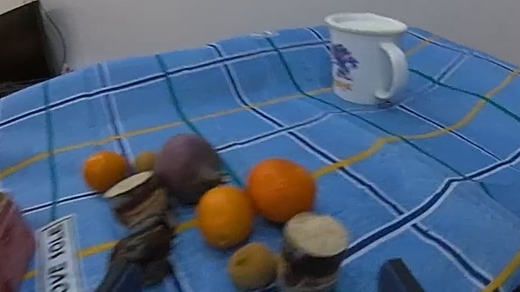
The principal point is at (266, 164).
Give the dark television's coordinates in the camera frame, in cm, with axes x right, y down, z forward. (-139.8, -69.4, 144.3)
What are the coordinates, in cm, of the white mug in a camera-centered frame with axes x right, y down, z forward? (12.3, -12.4, 35.4)
